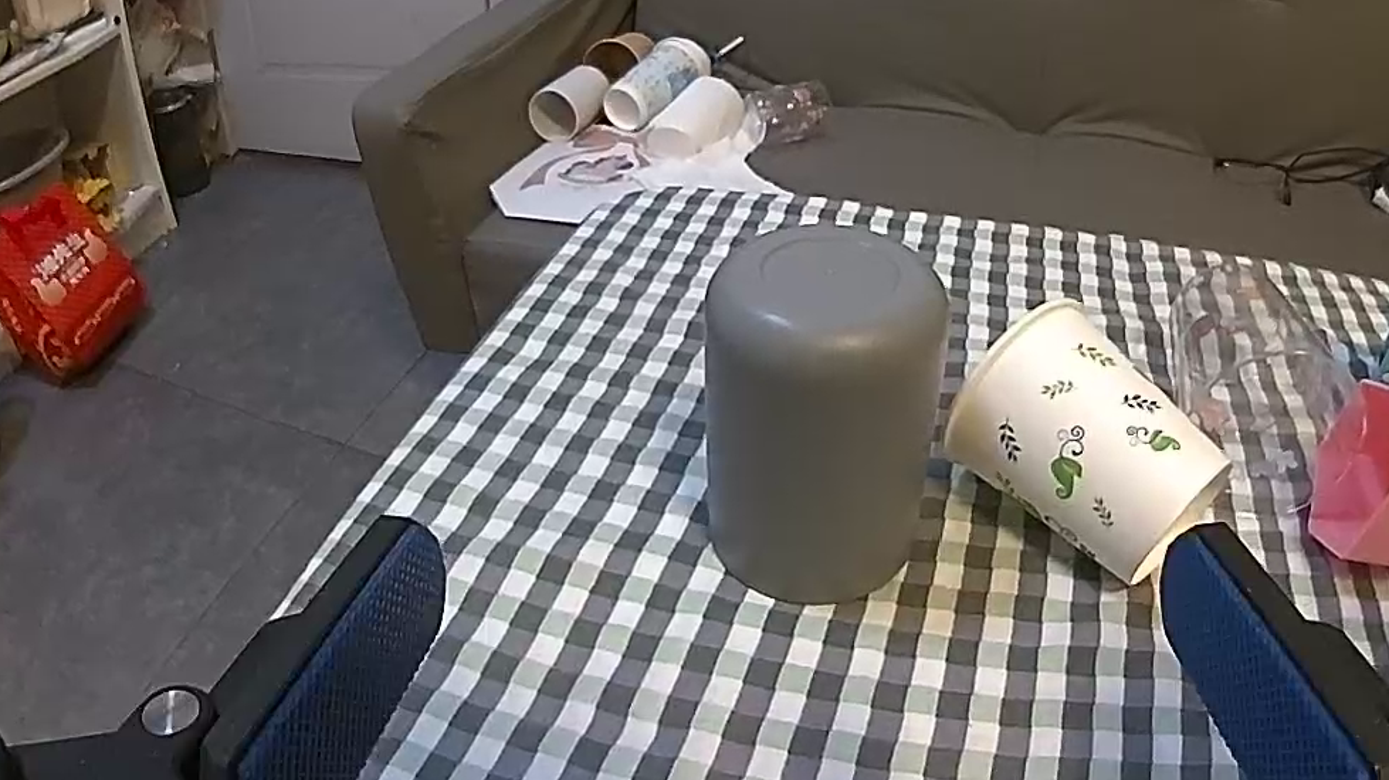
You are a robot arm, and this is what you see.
open gripper how much for the grey cup at (x=827, y=409)?
6.5 cm

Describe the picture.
A gripper with two blue-padded jaws faces an upside-down grey container and a tipped leaf-patterned paper cup on a checked tablecloth, with more cups lying on a sofa behind.

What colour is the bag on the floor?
Red

Need depth of the grey cup at (x=827, y=409) from the camera.
22.5 cm

